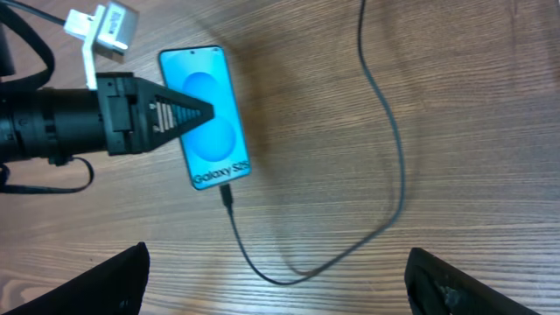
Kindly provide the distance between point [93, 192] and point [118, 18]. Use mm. 344
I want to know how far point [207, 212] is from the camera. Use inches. 15.6
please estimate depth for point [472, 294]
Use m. 0.064
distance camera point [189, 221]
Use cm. 40.9
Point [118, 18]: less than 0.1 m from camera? No
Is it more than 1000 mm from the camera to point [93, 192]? No
